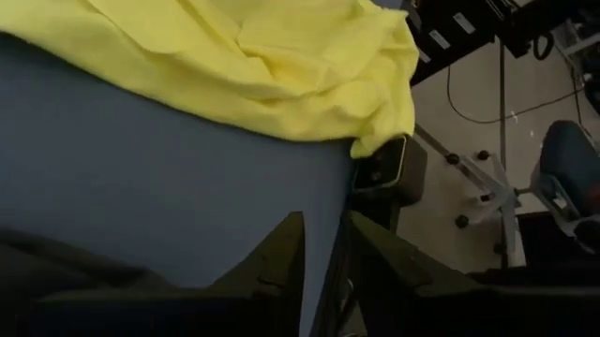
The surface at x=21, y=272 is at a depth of 11 cm.
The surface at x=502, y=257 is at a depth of 186 cm.
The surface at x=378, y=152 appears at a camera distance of 23 cm.
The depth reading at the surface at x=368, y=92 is 23 cm.
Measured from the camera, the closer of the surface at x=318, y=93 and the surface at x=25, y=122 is the surface at x=25, y=122.
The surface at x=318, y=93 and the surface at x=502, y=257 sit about 213 cm from each other.
